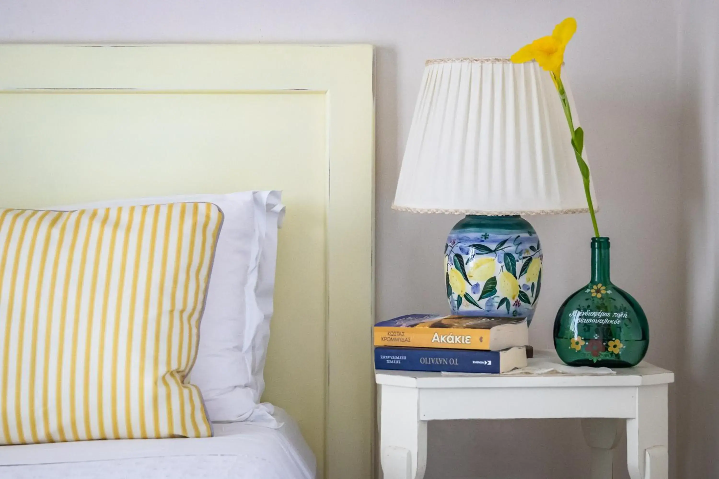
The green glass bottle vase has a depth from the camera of 1.52m.
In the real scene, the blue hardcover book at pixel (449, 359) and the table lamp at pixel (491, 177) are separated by 0.29m, point to point.
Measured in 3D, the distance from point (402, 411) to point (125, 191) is 0.69m.
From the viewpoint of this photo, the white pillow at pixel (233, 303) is 1.62m away.
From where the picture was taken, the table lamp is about 1.54m away.
